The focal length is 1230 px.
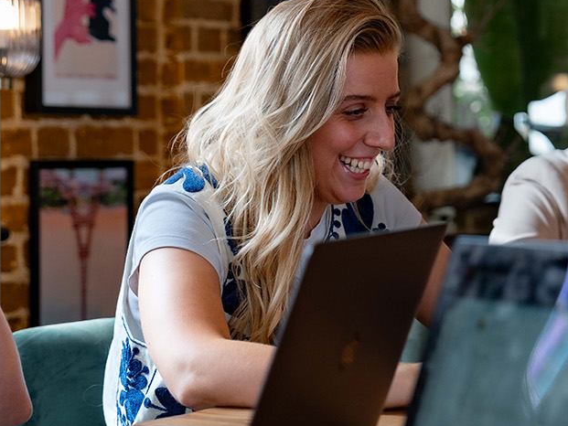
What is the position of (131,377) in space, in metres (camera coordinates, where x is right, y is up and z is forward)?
(-0.24, -0.26, 1.96)

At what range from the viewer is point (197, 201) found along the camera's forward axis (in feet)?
6.41

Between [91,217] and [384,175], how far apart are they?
1716mm

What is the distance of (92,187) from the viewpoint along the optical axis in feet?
13.3

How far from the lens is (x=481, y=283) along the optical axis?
99 centimetres

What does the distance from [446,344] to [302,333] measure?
166mm

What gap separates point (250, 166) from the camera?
6.60 feet

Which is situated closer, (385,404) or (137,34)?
(385,404)

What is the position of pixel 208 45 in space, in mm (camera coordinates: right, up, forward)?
(-271, 609, 4468)

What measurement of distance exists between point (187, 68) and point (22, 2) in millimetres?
1156

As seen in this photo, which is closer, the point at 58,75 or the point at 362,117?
the point at 362,117

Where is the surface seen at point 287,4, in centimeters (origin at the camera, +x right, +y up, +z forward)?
(1, 36, 214)

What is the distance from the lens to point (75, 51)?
401cm

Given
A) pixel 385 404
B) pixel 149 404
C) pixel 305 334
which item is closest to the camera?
pixel 305 334

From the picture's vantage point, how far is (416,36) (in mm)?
5208

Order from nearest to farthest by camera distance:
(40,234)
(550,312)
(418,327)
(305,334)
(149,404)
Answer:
1. (550,312)
2. (305,334)
3. (149,404)
4. (418,327)
5. (40,234)

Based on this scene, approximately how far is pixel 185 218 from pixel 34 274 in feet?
6.74

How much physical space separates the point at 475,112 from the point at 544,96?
30 cm

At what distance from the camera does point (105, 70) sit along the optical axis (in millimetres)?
4120

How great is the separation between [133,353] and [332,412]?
2.55ft

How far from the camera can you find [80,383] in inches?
83.6

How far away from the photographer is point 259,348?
1617mm

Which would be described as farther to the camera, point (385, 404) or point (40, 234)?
point (40, 234)
